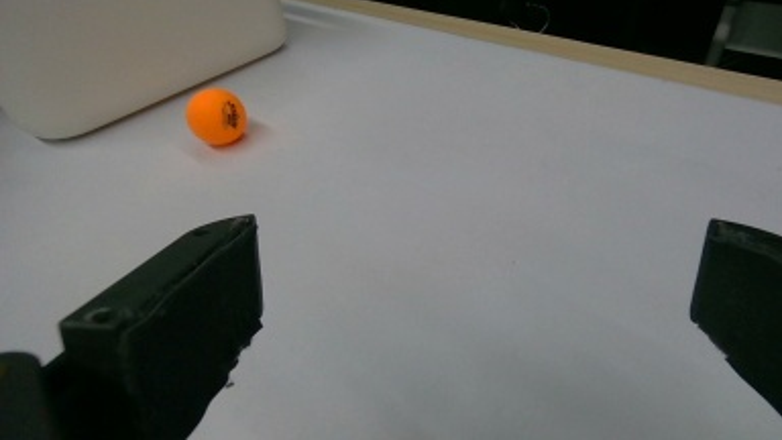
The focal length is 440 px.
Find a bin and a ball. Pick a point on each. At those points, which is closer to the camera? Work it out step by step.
Bin: at (133, 33), depth ~ 34.3 cm
Ball: at (216, 117), depth ~ 30.7 cm
Comparison: 30.7 < 34.3
Answer: ball
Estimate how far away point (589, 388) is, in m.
0.175
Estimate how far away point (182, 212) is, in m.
0.273
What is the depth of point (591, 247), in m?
0.232
